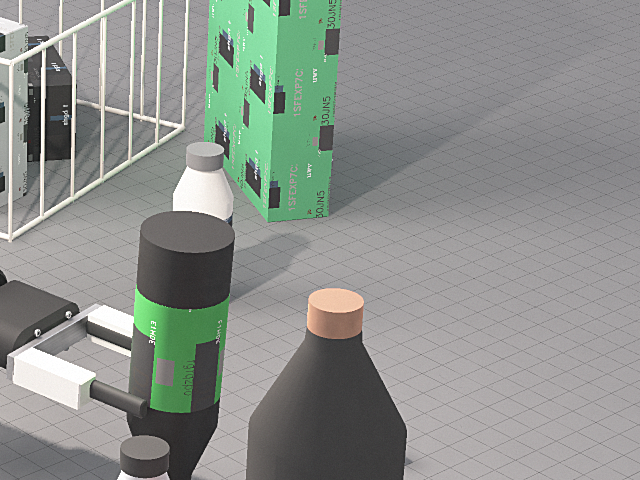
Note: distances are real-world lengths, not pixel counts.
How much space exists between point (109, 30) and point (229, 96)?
38.6cm

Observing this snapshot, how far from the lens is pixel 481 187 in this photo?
91.68 inches

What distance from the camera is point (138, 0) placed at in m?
2.738

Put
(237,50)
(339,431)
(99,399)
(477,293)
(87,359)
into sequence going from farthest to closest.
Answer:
(237,50), (477,293), (87,359), (99,399), (339,431)

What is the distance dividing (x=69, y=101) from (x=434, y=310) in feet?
1.404

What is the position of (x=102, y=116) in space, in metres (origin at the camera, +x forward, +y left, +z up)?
(2.260, 0.192, 0.109)

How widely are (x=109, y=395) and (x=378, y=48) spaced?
1058 millimetres

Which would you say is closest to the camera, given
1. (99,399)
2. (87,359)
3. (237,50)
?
(99,399)

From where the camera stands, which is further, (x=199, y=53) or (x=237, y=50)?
(x=199, y=53)

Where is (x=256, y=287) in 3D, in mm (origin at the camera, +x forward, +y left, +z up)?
(2112, 52, -39)

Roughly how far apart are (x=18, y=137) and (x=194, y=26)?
49.0cm

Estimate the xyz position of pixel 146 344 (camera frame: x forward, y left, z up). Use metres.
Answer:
(1.629, 0.110, -0.066)

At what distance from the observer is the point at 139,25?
8.752ft

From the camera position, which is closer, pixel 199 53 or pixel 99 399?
pixel 99 399

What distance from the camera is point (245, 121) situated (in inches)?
89.06

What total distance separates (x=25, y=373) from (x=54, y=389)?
0.024m

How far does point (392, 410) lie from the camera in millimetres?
1406

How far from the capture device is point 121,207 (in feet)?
7.360

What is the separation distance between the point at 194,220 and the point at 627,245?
691 mm

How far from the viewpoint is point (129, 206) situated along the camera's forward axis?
7.369ft

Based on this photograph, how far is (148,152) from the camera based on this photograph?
2.352m

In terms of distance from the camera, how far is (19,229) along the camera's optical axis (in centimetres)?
217.6

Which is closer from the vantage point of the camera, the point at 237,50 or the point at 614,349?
the point at 614,349
